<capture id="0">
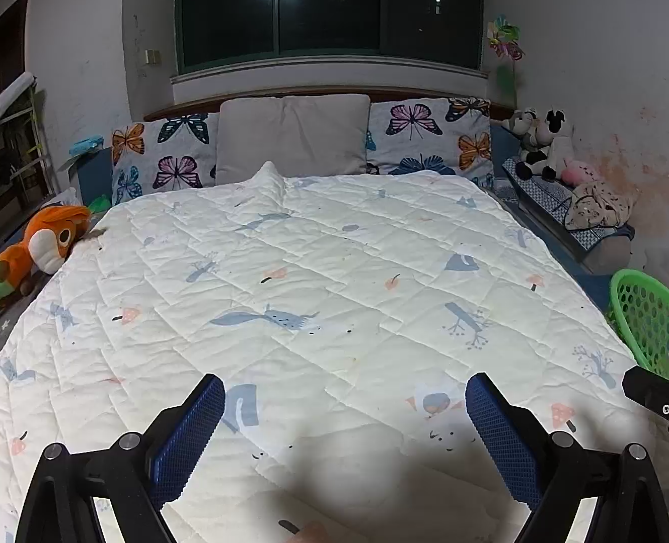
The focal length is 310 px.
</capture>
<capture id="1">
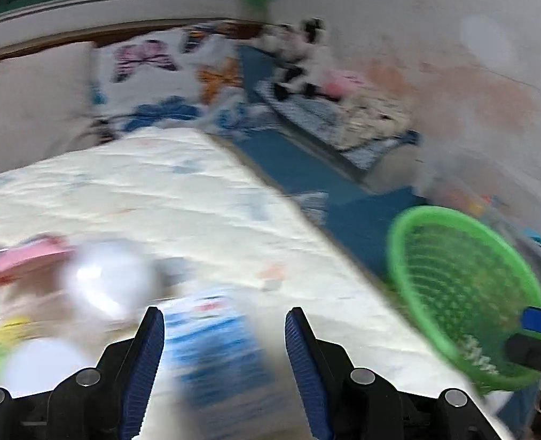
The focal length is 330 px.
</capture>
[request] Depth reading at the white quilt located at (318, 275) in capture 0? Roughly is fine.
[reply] About 13 inches from the camera.
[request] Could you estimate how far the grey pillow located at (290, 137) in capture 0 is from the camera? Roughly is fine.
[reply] Looks like 42 inches.
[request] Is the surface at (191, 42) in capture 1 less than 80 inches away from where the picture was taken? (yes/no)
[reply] yes
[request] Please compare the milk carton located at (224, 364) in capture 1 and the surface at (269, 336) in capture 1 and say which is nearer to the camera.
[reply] Looks like the milk carton located at (224, 364) in capture 1.
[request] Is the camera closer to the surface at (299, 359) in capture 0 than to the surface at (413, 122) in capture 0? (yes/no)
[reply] yes
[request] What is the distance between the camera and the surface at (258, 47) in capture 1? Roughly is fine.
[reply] Depth: 50 inches.
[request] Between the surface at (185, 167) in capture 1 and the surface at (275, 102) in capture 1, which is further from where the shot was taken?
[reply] My answer is the surface at (275, 102) in capture 1.
